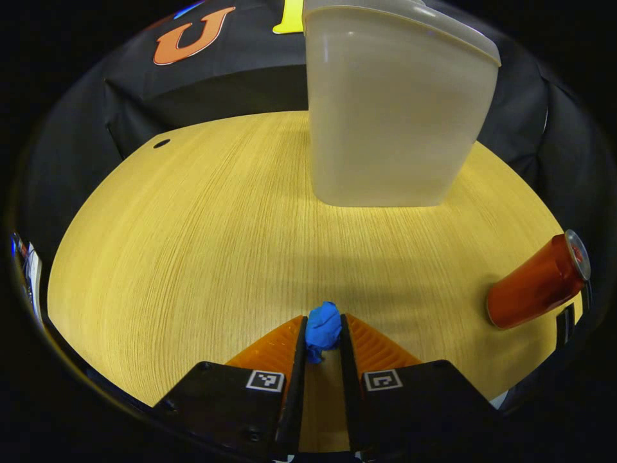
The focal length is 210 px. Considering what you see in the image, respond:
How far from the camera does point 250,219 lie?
240mm

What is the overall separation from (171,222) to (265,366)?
25.2cm

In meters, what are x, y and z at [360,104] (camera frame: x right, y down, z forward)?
(0.040, -0.119, 0.135)

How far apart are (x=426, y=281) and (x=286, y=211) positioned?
18.2cm

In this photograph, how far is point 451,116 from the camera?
5.04 inches

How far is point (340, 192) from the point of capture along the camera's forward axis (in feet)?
0.754

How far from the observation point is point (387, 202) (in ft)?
0.795

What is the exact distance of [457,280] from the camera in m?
0.173

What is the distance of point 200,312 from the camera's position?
165mm

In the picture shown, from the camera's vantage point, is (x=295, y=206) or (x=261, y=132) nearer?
(x=295, y=206)

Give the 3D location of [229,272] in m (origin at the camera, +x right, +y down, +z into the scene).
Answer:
(-0.080, 0.046, 0.194)

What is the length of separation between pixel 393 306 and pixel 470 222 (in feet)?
0.618

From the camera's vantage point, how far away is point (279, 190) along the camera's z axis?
0.275 meters

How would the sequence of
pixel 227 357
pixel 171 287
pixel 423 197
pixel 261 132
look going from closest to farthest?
pixel 227 357 → pixel 171 287 → pixel 423 197 → pixel 261 132

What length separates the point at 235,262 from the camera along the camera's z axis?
0.201 metres

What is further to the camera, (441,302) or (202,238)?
(202,238)

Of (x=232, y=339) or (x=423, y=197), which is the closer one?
(x=232, y=339)

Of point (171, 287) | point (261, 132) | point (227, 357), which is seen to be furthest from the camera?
point (261, 132)

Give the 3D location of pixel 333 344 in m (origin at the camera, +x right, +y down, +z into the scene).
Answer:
(0.015, 0.086, 0.117)

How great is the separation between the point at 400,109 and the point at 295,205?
172mm

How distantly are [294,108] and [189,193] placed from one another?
1.491 feet

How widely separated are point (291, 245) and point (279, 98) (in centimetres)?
54.2

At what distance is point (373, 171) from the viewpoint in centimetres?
20.1
